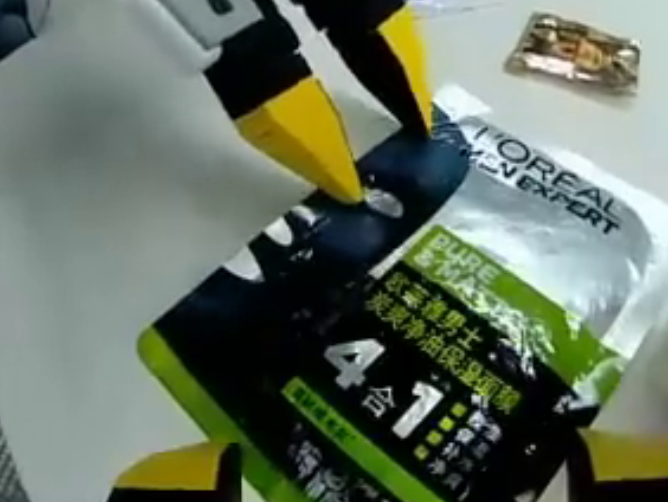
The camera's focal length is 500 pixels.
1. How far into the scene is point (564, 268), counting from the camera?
I'd say 0.141 m.
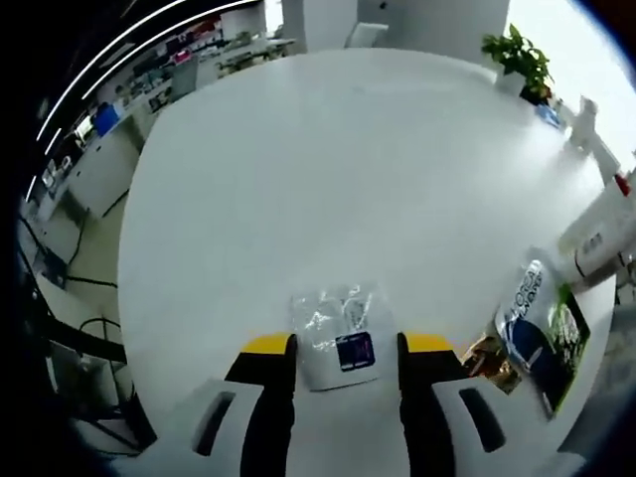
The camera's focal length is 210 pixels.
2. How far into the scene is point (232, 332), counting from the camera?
I'd say 0.122 m.
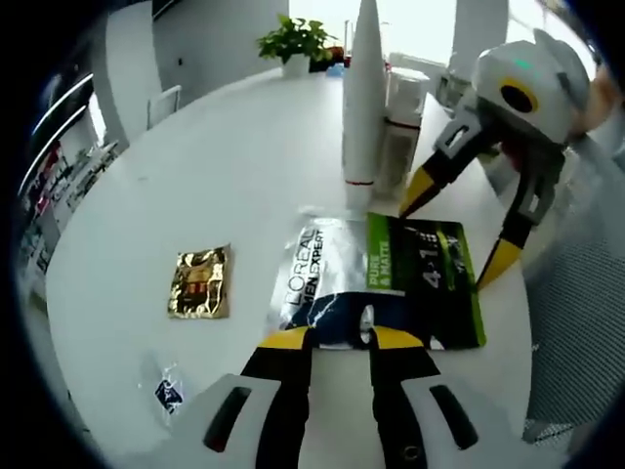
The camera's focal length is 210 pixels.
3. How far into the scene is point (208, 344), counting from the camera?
I'd say 0.114 m.
